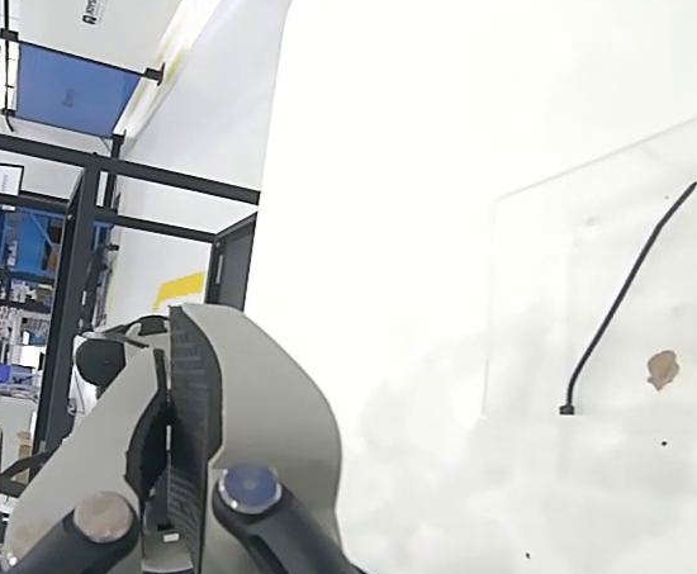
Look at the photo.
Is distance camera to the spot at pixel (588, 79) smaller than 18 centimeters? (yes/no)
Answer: No
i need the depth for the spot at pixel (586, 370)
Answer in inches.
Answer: Close to 10.9 inches.
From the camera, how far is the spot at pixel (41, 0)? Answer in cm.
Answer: 311.6 centimeters, roughly.
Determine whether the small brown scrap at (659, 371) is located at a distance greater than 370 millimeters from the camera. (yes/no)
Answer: No
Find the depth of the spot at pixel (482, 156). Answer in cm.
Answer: I'd estimate 35.7 centimeters.
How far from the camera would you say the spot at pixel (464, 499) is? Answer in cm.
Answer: 31.7 centimeters from the camera.
